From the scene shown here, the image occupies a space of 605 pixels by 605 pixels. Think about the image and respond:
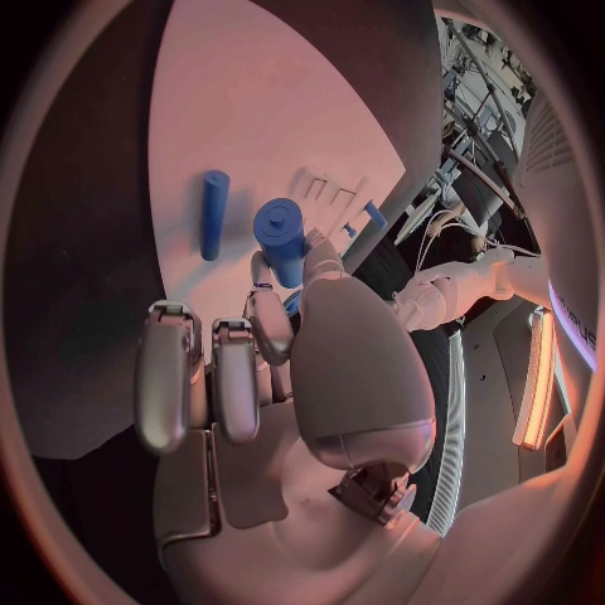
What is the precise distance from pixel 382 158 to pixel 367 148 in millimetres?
54

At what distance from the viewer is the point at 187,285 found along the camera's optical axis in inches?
5.10

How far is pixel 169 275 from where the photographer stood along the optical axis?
0.108 metres

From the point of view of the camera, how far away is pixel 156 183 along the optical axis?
0.200 ft

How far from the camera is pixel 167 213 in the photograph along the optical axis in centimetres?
7.7

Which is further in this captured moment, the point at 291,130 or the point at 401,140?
the point at 401,140

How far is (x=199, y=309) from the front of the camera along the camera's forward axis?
0.167 meters

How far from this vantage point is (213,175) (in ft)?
0.250

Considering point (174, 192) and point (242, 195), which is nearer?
point (174, 192)

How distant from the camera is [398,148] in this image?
18.6cm

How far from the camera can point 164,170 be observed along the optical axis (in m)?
0.060

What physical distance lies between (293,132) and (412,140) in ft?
0.817

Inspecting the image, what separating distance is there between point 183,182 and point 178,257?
0.048 m

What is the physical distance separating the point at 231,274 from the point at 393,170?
28.8 cm

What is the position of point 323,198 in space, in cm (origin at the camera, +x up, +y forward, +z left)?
(7.8, 14.7, -2.4)

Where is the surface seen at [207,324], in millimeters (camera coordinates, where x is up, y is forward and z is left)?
(-24, 200, 116)

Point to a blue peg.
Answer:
(281, 238)

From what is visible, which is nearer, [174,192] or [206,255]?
[174,192]
